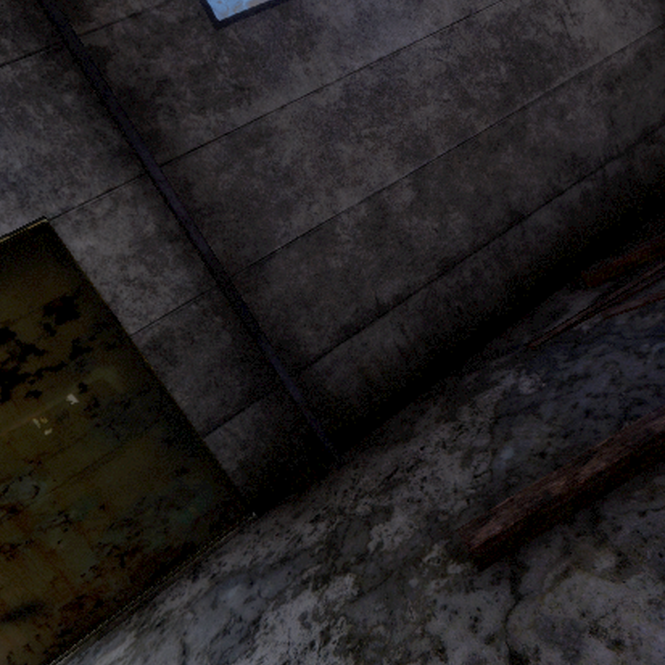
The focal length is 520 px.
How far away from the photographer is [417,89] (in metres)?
6.15

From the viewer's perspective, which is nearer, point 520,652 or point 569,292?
point 520,652

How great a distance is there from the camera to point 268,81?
5.60 metres

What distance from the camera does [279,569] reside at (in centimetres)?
512

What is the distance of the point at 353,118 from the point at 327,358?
9.36 feet

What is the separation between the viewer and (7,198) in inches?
198

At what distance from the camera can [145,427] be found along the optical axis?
5.86m

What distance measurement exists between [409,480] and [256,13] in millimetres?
5233

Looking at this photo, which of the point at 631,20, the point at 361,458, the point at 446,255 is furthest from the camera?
the point at 631,20

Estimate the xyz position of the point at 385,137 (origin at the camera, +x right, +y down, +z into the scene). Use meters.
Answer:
(0.66, -2.38, 6.09)

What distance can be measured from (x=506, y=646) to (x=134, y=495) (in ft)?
13.7

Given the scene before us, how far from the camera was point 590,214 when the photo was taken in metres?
7.20

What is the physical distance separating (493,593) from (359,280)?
3.66 metres

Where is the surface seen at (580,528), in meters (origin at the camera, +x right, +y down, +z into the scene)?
(1.77, 1.39, 3.60)

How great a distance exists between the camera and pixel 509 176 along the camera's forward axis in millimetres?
6693

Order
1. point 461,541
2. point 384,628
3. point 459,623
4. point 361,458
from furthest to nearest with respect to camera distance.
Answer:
point 361,458
point 461,541
point 384,628
point 459,623

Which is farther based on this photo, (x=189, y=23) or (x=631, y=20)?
(x=631, y=20)

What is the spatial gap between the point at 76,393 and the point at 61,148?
2.44m

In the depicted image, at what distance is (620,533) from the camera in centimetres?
339

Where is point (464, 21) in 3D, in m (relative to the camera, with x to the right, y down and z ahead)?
(1.70, -3.98, 6.24)

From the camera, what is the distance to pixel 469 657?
3279 millimetres

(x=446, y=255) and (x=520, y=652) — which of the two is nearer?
(x=520, y=652)

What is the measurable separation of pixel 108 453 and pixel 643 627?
5.04 metres
